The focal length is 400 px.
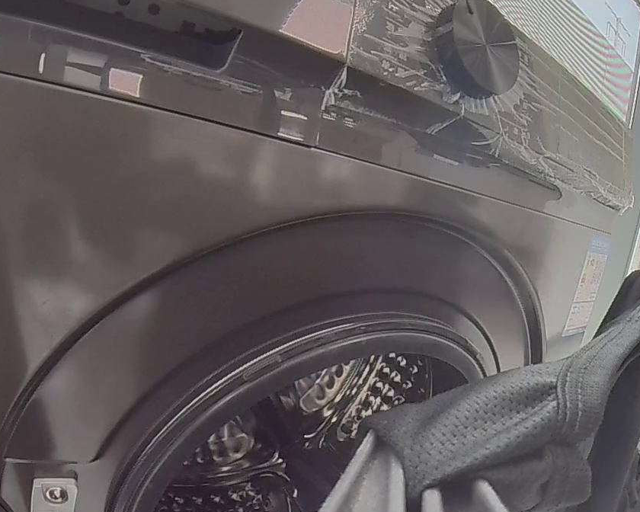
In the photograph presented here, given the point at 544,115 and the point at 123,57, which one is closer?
the point at 123,57

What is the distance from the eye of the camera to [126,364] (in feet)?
0.578

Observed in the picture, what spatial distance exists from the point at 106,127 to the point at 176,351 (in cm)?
10.4

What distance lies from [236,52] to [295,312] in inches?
5.06

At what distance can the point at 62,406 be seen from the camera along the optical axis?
0.547 feet

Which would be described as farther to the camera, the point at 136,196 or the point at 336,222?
the point at 336,222

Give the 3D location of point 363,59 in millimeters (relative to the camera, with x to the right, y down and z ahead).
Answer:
(17, -87, 163)

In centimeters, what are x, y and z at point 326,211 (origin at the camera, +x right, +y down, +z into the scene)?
(0.3, -2.1, 18.7)

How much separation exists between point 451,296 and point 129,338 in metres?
0.198

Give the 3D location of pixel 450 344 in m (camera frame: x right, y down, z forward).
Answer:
(0.091, 0.065, 0.269)

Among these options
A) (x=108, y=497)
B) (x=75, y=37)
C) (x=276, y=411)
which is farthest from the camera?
(x=276, y=411)

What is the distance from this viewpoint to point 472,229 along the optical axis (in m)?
0.238

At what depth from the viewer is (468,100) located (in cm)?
19.7

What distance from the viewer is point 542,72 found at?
236 millimetres

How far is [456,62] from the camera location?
17.9 centimetres

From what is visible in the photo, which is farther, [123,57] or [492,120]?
[492,120]

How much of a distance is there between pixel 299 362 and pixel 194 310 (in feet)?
0.206

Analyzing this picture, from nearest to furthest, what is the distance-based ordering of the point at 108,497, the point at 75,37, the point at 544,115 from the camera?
the point at 75,37, the point at 108,497, the point at 544,115

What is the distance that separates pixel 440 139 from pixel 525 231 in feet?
0.380

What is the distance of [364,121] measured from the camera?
180 mm

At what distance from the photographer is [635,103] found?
1.461 metres

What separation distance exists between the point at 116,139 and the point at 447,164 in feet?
0.542

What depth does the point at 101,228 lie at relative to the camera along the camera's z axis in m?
0.147
